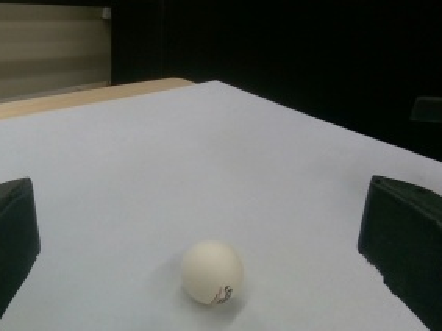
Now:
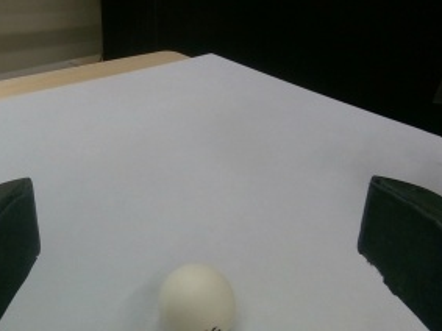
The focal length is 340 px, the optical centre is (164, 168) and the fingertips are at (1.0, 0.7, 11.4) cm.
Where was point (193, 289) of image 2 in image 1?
[211, 257]
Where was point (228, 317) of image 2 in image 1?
[238, 283]
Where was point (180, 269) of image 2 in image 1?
[196, 245]
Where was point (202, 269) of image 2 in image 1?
[217, 243]
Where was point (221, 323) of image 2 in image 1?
[232, 284]
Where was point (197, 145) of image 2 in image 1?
[204, 157]
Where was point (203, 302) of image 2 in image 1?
[218, 266]
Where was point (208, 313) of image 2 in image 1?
[223, 275]
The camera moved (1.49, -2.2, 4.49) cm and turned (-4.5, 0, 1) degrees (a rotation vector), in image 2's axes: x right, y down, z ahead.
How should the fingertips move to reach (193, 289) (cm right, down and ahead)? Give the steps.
Match in image 1: (211, 257)
Lens distortion: small
With the camera's turn undone = (211, 257) rotated by (4.5, 0, -1) degrees = (211, 228)
Shift in y = 228 - 289 = -61 px
Pixels from centre = 228 - 168 = 60 px
Depth = (focal length * move down - pixels from centre * move ahead) / shift = (340 * (-2.2) - 60 * 4.49) / (-61) = (-748 - 269.4) / (-61) = -1017.4 / (-61) = 16.7 cm
Right of the camera = (x - centre x) * depth / focal length = (193 - 164) * 16.7 / 340 = 1.4 cm
Down from the camera = (y - centre y) * depth / focal length = (289 - 168) * 16.7 / 340 = 5.9 cm
From the fingertips = (right, down, depth) - fingertips = (1.4, 5.9, 16.7) - (1.0, 0.7, 11.4) = (0.4, 5.2, 5.3) cm
Between the fingers? no
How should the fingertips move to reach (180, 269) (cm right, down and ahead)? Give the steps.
Match in image 1: (196, 245)
Lens distortion: small
With the camera's turn undone = (196, 245) rotated by (4.5, 0, -1) degrees = (197, 217)
Shift in y = 217 - 269 = -52 px
Pixels from centre = 217 - 168 = 49 px
Depth = (focal length * move down - pixels from centre * move ahead) / shift = (340 * (-2.2) - 49 * 4.49) / (-52) = (-748 - 220.01) / (-52) = -968.01 / (-52) = 18.6 cm
Right of the camera = (x - centre x) * depth / focal length = (180 - 164) * 18.6 / 340 = 0.9 cm
Down from the camera = (y - centre y) * depth / focal length = (269 - 168) * 18.6 / 340 = 5.5 cm
From the fingertips = (right, down, depth) - fingertips = (0.9, 5.5, 18.6) - (1.0, 0.7, 11.4) = (-0.1, 4.8, 7.2) cm
Between the fingers? no
